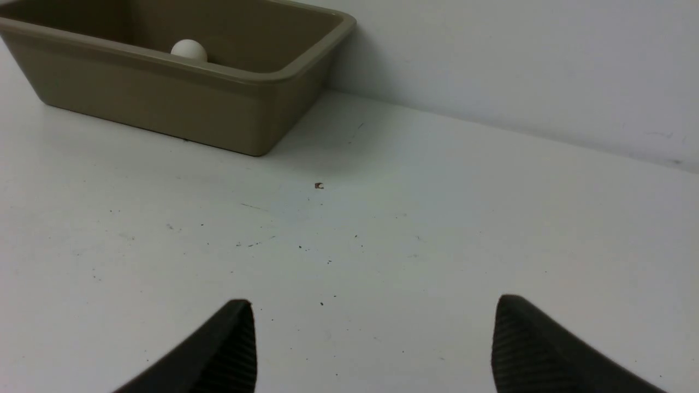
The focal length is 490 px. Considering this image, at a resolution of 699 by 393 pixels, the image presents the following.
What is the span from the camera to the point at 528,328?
0.10 meters

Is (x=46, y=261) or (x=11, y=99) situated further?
(x=11, y=99)

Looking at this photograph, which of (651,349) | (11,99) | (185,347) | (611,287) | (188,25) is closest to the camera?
(185,347)

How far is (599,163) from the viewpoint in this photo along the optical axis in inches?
20.99

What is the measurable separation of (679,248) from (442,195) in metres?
0.20

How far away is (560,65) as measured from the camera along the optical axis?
531 mm

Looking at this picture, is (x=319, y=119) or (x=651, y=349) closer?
(x=651, y=349)

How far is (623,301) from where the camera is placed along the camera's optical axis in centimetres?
36.3

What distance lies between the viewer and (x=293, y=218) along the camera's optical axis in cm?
39.7

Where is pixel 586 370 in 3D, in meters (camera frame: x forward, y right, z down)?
(0.082, 0.037, 0.027)

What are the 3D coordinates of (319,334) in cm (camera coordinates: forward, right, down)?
(30.7, -2.5, 8.0)

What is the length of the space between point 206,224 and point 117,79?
0.16m

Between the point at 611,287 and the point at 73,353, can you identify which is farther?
the point at 611,287

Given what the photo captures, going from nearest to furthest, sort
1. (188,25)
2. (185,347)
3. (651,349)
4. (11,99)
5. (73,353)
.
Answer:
1. (185,347)
2. (73,353)
3. (651,349)
4. (11,99)
5. (188,25)

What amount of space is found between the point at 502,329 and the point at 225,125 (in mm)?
371

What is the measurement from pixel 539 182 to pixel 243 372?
0.43 metres

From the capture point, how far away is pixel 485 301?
347 millimetres

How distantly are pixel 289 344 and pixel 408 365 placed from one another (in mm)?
72

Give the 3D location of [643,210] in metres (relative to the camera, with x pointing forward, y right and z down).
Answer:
(0.469, 0.266, 0.005)

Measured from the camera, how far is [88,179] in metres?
0.41

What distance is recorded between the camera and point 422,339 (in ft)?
1.03

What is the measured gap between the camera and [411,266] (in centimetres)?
36.7

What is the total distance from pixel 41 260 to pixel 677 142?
1.987 feet
